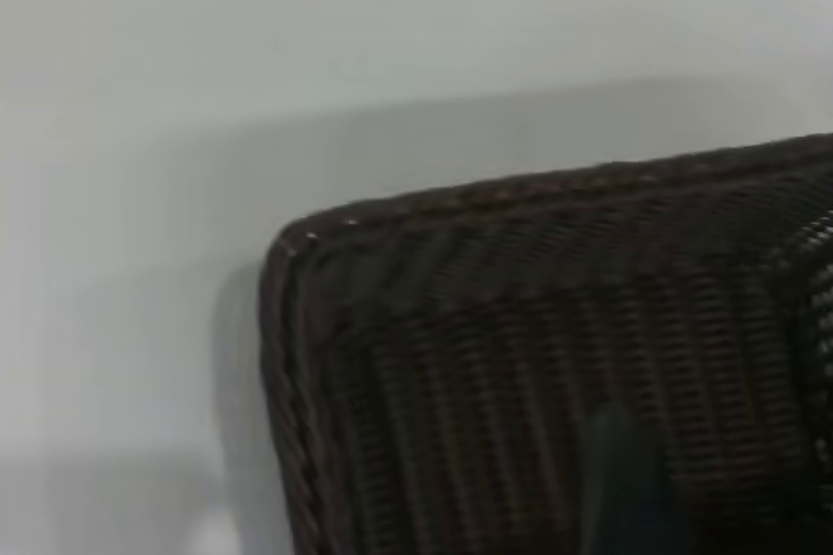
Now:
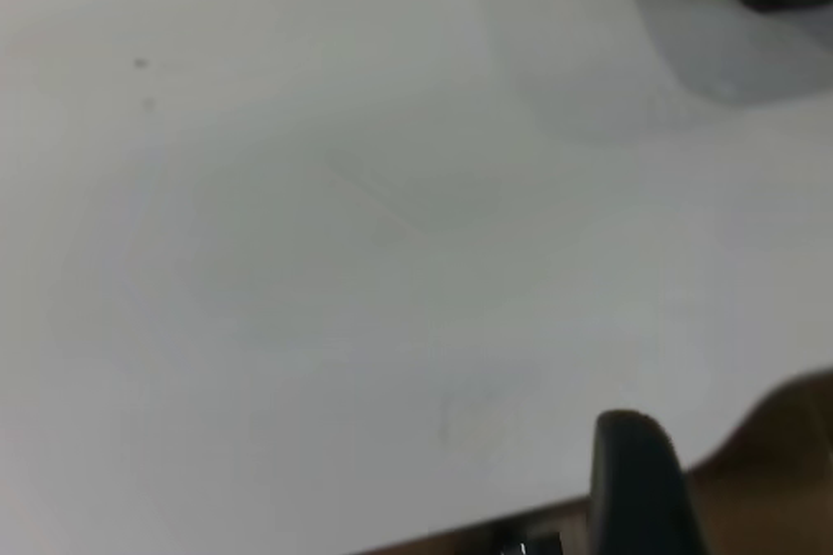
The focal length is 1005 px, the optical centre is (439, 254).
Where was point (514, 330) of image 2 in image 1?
out of view
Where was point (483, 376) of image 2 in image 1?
out of view
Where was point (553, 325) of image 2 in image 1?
out of view
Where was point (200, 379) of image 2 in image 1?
out of view
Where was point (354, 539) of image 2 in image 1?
out of view
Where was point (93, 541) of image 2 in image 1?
out of view
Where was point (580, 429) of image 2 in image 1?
out of view
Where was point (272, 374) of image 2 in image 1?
out of view
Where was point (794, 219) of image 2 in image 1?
out of view
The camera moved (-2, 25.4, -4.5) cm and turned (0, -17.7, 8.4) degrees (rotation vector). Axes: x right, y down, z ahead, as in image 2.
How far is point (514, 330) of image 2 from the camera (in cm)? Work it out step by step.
In image 1: out of view, so can't triangulate
Depth by eye ≈ 42.0 cm
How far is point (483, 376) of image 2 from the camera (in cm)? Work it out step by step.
In image 1: out of view, so can't triangulate
Depth by eye ≈ 41.6 cm
